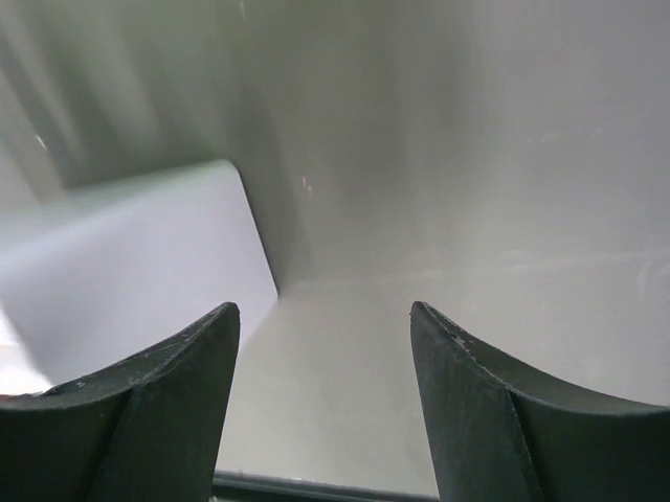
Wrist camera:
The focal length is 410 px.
Q1. Depth reading at point 149,457? In m, please.
A1. 0.074

Q2. distance camera point 514,141
In m, please.
A2. 0.174

Q3. i need the depth for point 350,287
In m, please.
A3. 0.234

Q4. Tell me the distance from the viewpoint to point 371,161. In m, please.
A4. 0.198

Q5. Is point 399,303 more than 0.1 metres from where the picture was taken?
A5. Yes

